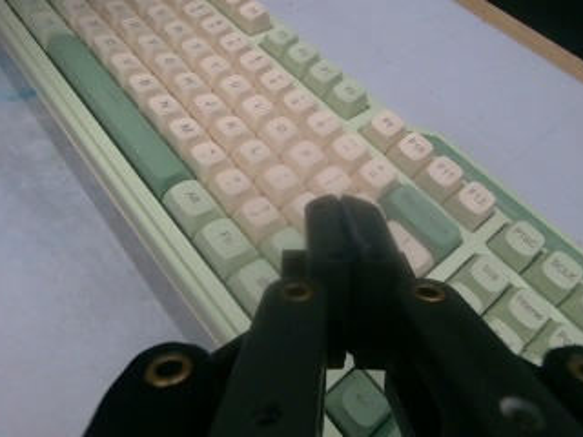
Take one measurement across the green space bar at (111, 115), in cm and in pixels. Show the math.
True size ≈ 1.8 cm
Edges: (101, 125), (131, 100)
Apparent size = √((131 − 101)² + (125 − 100)²) = 39 px
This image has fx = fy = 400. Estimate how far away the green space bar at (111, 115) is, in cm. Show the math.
Depth = focal length × true size ÷ apparent size = 400 × 1.8 ÷ 39 = 18.5 cm
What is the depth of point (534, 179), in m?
0.259
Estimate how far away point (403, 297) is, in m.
0.070
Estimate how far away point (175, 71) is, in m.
0.206
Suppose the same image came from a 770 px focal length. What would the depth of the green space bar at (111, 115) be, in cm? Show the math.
Depth = focal length × true size ÷ apparent size = 770 × 1.8 ÷ 39 = 35.5 cm
